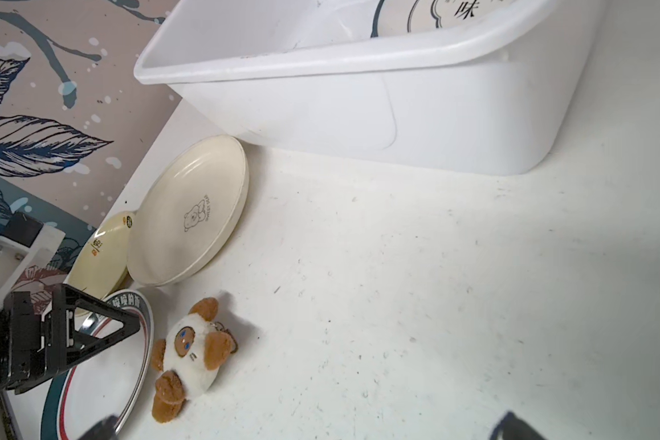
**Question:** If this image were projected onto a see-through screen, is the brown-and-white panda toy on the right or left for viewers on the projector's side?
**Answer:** left

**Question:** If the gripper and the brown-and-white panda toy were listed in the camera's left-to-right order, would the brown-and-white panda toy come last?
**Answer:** no

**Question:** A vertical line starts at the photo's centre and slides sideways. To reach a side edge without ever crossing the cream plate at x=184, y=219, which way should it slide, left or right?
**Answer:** right

